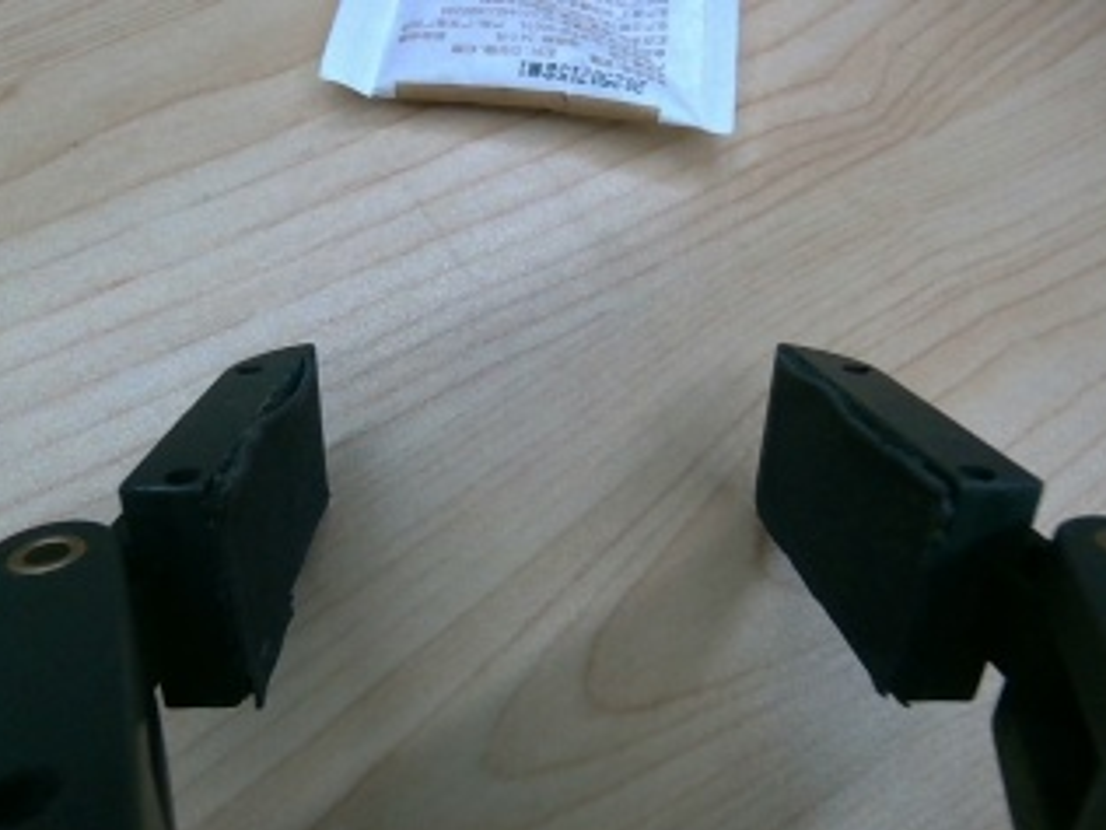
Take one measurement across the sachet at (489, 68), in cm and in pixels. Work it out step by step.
True size ~ 7.0 cm
Opposite edges: (320, 68), (736, 68)
Size in the image = 736 - 320 = 416 px
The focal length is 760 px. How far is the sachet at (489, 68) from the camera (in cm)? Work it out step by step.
Distance from the camera = focal length * true size / size in the image = 760 * 7.0 / 416 = 12.8 cm
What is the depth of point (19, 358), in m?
0.11
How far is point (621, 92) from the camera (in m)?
0.12
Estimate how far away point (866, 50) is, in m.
0.14
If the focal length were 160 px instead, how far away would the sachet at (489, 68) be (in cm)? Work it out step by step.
Distance from the camera = focal length * true size / size in the image = 160 * 7.0 / 416 = 2.7 cm
